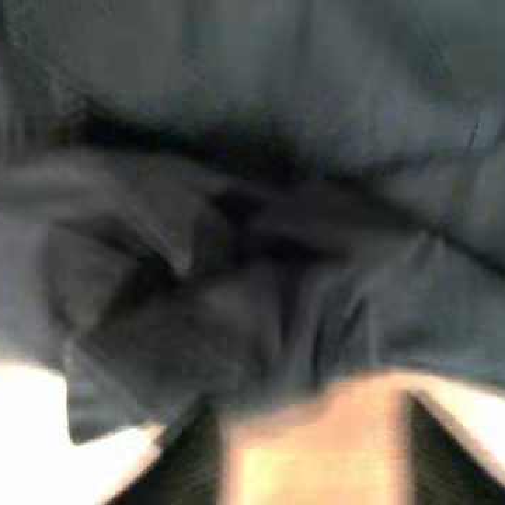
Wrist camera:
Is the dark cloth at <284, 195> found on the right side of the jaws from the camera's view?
nope
